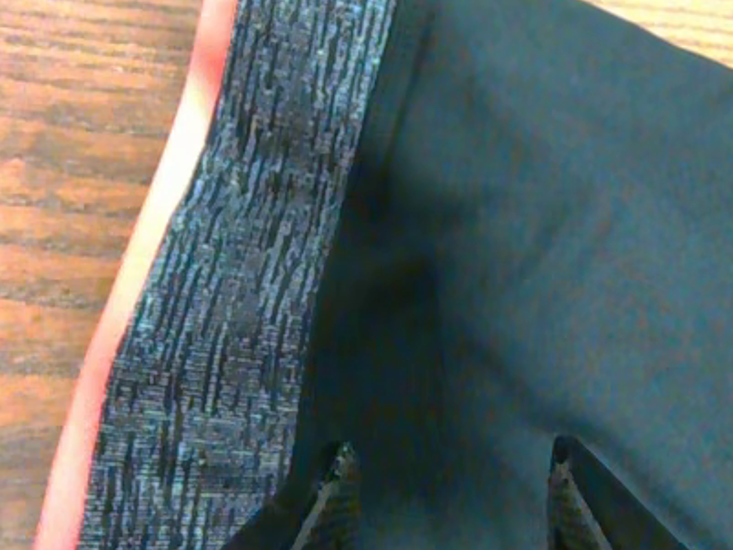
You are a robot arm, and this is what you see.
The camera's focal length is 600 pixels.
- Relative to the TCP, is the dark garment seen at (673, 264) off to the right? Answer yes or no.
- yes
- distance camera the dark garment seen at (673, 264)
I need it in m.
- 0.181 m
